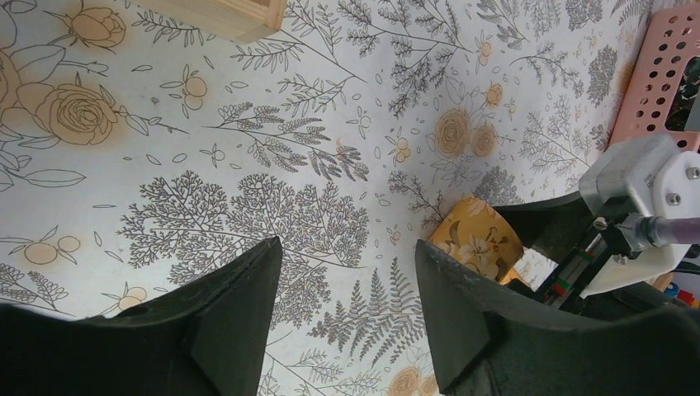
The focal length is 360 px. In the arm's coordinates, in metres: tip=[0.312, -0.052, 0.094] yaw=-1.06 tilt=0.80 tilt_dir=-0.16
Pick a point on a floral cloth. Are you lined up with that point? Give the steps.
Floral cloth: pixel (196, 143)
Going straight down, the gripper lands at: (273, 200)
Error right in the image ≈ -0.040 m
Error up in the image ≈ 0.037 m
Image right, in the arm's axes = (cos(yaw), sin(yaw)) = (cos(-1.06), sin(-1.06)) = (0.489, -0.872)
Image up, in the arm's axes = (-sin(yaw), cos(yaw)) = (0.872, 0.489)
Move = error right × image right + error up × image up = -0.040 × (0.489, -0.872) + 0.037 × (0.872, 0.489) = (0.013, 0.053) m
Target = tip + move = (0.312, -0.052) + (0.013, 0.053) = (0.325, 0.001) m
Distance to move = √(0.013² + 0.053²) = 0.055 m
Lined up (within 0.02 m)? 0.055 ≥ 0.02, so no
